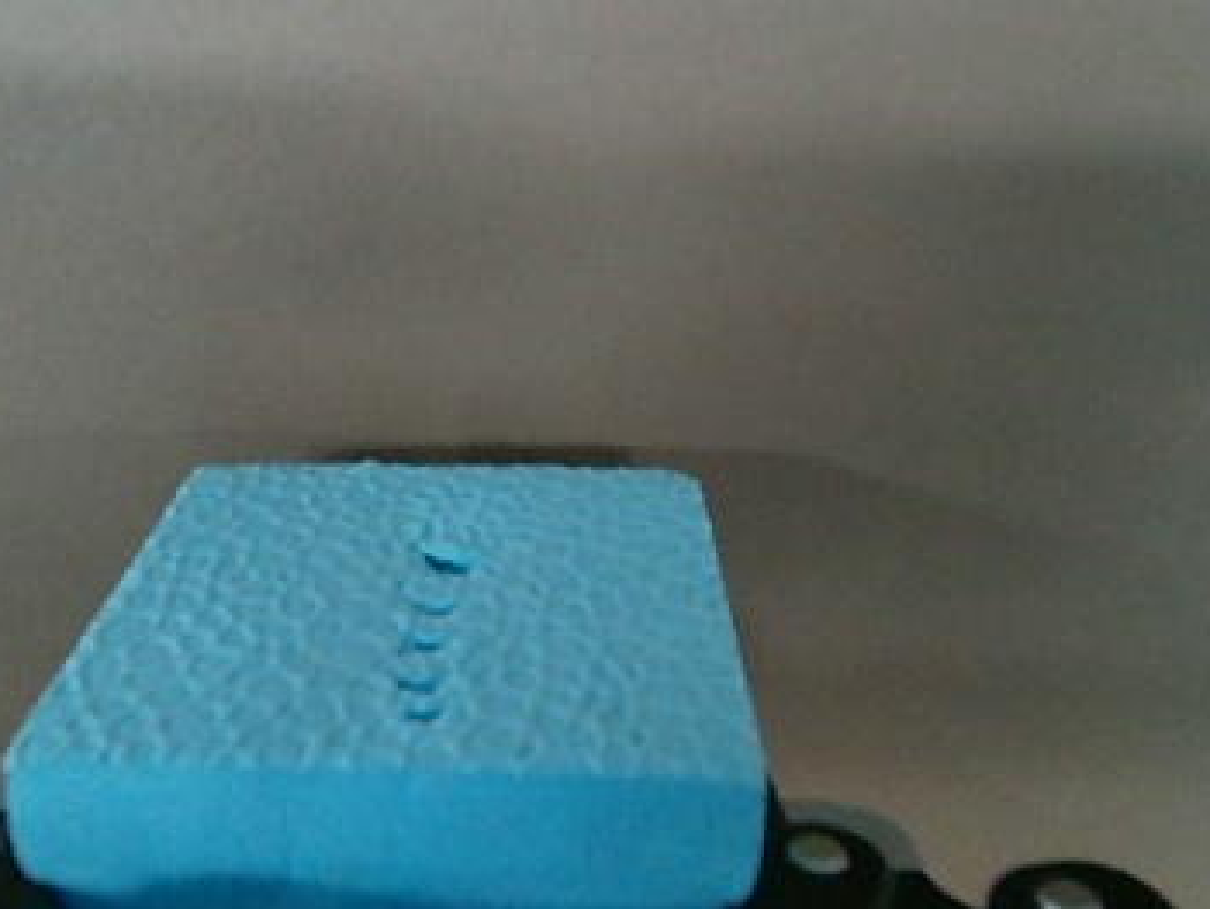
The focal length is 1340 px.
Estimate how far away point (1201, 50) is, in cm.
16.4
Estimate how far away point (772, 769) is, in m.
0.185
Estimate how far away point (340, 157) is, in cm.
16.5
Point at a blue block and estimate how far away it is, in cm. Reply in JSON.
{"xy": [364, 679], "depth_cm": 11.1}
